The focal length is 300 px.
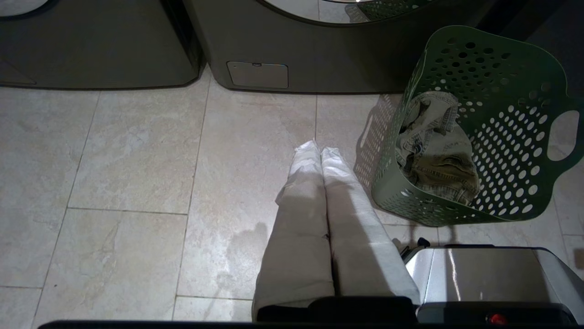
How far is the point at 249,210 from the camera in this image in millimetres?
821

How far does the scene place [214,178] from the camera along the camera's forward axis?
33.35 inches

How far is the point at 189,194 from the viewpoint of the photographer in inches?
32.89

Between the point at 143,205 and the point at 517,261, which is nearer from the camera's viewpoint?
the point at 517,261

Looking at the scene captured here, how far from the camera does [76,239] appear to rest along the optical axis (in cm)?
81.0

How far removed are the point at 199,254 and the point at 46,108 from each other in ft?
2.189

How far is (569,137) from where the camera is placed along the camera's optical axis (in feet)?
2.792

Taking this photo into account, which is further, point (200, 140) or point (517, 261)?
point (200, 140)

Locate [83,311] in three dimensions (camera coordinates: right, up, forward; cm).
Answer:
(-54.0, -37.6, 76.5)

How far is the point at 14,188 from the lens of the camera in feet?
2.788

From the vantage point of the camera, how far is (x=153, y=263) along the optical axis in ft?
2.591

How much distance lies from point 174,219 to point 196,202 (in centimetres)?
7.4

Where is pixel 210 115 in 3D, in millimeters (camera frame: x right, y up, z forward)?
(-248, 157, 904)

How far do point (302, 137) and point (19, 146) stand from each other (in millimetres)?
842

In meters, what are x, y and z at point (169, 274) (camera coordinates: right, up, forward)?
(-0.324, -0.284, 0.782)

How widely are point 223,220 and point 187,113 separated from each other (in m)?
0.348

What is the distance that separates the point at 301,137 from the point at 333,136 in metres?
0.094

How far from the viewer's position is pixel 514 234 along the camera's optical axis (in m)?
0.773

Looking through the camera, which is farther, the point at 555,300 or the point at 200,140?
the point at 200,140

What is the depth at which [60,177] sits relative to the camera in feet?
2.799

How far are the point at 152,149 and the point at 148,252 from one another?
0.292m
